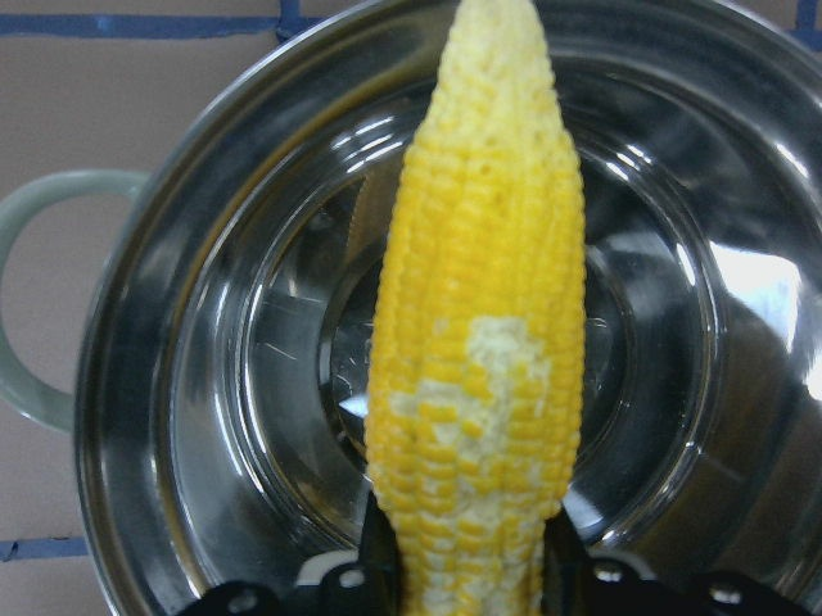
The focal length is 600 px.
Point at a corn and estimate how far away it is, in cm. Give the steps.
Pixel: (475, 379)
Opposite edges: (378, 301), (583, 315)
Size in pixels = √((583 - 378)² + (315 - 301)²) = 205 px
True size ≈ 4.5 cm
Depth = focal length × true size / size in pixels = 600 × 4.5 / 205 = 13.2 cm
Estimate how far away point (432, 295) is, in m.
0.123
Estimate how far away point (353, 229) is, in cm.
22.8
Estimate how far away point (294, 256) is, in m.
0.224
